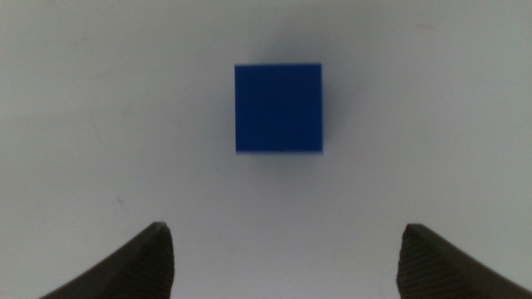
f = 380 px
The distance from the gripper fingertips to the blue cube is what? No need to be exact.
Approx. 0.12 m.
